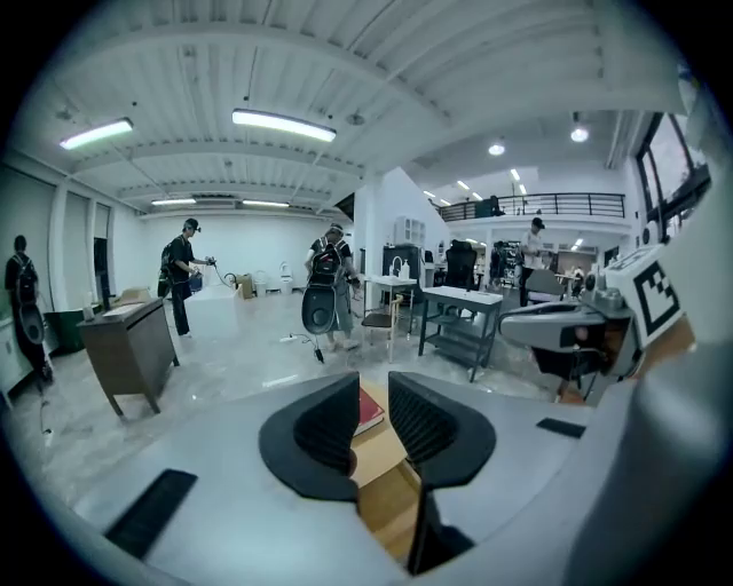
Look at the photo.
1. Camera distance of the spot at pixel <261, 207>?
422.3 centimeters.
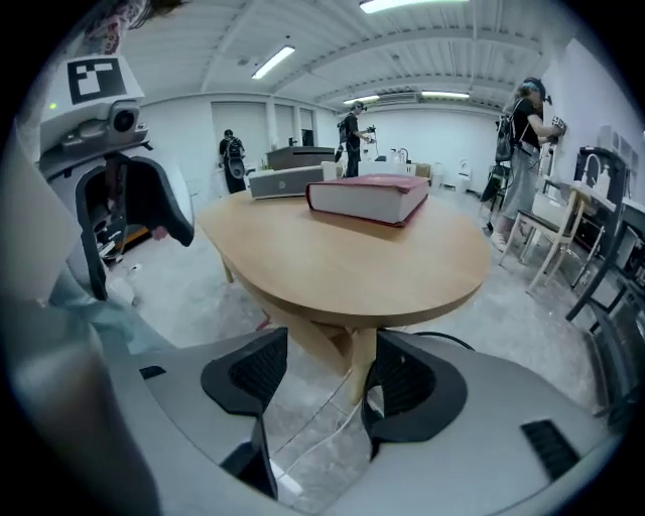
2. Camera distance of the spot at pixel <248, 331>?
54.2 centimeters.
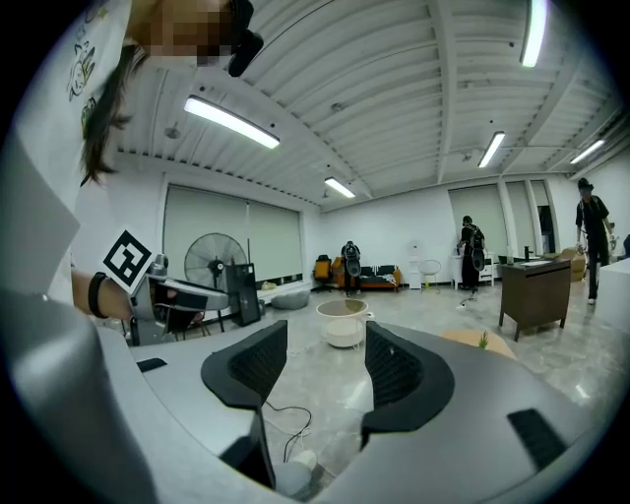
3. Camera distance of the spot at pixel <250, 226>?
340.2 centimeters.
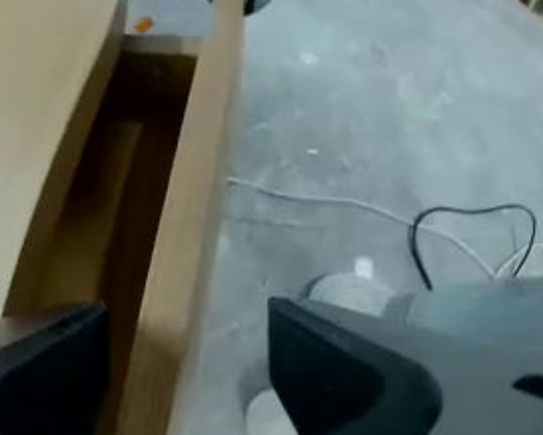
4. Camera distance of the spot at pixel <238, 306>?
50.6 centimeters.
